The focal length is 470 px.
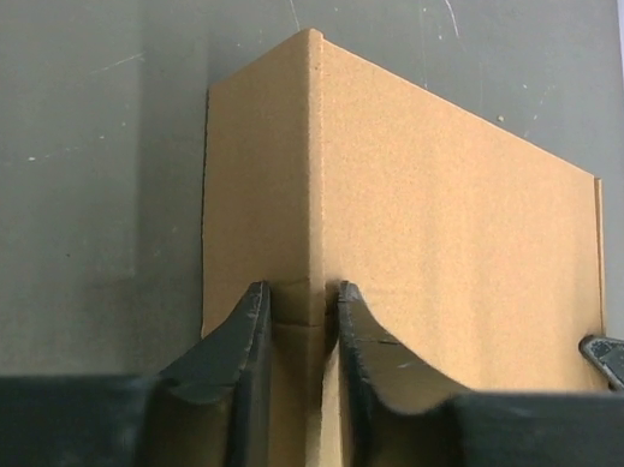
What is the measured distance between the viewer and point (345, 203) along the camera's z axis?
0.153 m

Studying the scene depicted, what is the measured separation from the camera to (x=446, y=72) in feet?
1.040

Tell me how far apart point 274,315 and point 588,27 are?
1.980 feet

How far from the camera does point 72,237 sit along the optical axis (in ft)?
0.487

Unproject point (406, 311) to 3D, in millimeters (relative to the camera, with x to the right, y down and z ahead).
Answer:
(35, 29, 172)

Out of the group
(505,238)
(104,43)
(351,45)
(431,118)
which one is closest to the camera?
(104,43)

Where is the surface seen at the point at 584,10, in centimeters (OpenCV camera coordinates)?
(31.6, -25.9, 54.4)

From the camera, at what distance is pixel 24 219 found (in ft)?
0.458

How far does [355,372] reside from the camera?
8.3cm

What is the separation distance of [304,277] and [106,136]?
8.5 cm

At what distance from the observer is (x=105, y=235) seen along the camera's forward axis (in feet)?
0.511

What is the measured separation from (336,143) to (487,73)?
10.22 inches

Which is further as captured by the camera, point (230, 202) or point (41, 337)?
point (230, 202)

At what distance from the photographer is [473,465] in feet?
0.103

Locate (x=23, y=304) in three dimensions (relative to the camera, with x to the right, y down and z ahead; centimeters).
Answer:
(-8.6, 2.1, 13.8)

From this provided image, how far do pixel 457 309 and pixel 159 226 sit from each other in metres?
0.124

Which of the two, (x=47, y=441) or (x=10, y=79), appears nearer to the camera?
(x=47, y=441)

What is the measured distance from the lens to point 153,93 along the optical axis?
17.1 centimetres

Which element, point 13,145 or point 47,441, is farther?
point 13,145

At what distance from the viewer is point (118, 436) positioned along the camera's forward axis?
3.2 cm

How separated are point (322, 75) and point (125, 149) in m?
0.073

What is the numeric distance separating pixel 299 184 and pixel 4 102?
0.302 feet

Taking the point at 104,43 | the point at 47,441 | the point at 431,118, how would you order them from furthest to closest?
the point at 431,118
the point at 104,43
the point at 47,441
